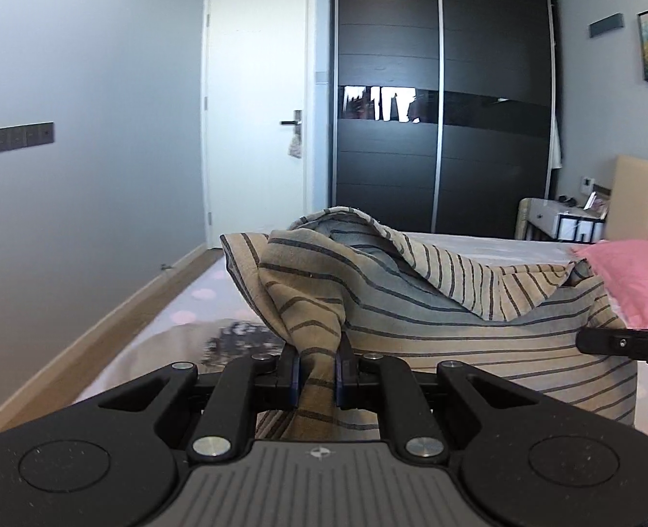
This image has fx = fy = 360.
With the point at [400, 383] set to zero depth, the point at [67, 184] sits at 120 centimetres.
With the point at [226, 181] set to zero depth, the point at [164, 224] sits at -48 centimetres.
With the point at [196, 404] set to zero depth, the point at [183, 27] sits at 186 centimetres.
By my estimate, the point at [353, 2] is 208 centimetres from the camera.
